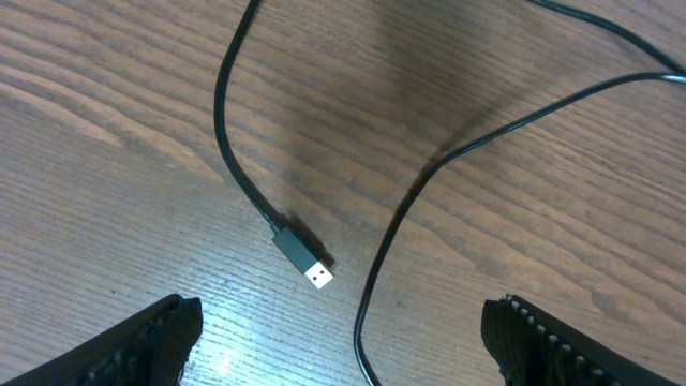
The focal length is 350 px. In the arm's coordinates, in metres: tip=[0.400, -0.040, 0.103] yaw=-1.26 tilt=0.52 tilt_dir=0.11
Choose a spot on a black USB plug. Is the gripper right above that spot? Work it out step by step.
Black USB plug: pixel (289, 241)
Where the gripper would land: (322, 262)
Gap right in the picture: about -0.018 m
Gap up in the picture: about 0.011 m
Picture right, in the arm's axes = (cos(yaw), sin(yaw)) = (cos(-1.26), sin(-1.26)) = (0.306, -0.952)
Picture up, in the arm's axes = (-sin(yaw), cos(yaw)) = (0.952, 0.306)
Move = gap right * picture right + gap up * picture up = -0.018 * (0.306, -0.952) + 0.011 * (0.952, 0.306) = (0.005, 0.021) m
New position = tip + move = (0.400, -0.040) + (0.005, 0.021) = (0.405, -0.019) m
Length of the move = sqrt(0.005^2 + 0.021^2) = 0.022 m
Lined up (within 0.02 m)? 0.022 >= 0.02, so no
